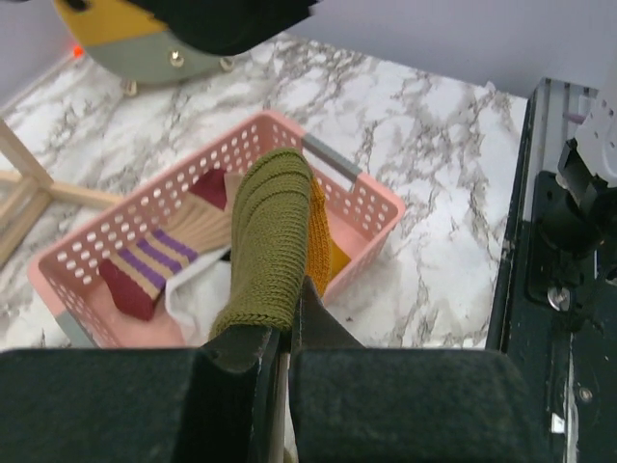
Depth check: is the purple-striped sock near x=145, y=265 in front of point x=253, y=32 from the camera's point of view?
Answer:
no
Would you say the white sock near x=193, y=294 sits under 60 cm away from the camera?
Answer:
yes
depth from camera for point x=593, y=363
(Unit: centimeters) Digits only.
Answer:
37.6
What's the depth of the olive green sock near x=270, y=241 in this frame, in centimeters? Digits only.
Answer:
10.6
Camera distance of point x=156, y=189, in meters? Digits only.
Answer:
0.385
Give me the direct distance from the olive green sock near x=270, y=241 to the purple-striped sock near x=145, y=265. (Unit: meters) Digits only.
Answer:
0.318
